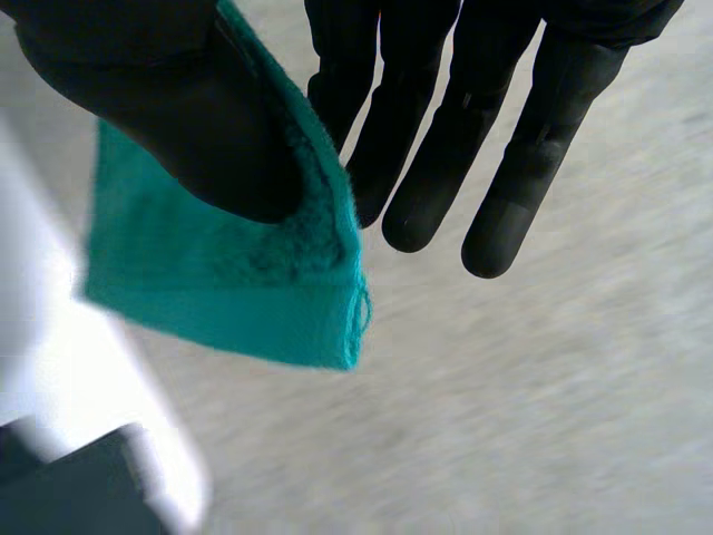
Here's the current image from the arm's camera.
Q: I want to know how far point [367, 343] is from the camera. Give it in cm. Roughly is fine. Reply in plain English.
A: Somewhere near 62 cm.
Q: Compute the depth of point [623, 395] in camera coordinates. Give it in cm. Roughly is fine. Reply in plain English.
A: I'd say 65 cm.
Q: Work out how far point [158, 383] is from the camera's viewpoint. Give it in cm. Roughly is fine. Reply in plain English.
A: 60 cm from the camera.
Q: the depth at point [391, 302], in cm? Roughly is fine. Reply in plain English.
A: 61 cm or so.
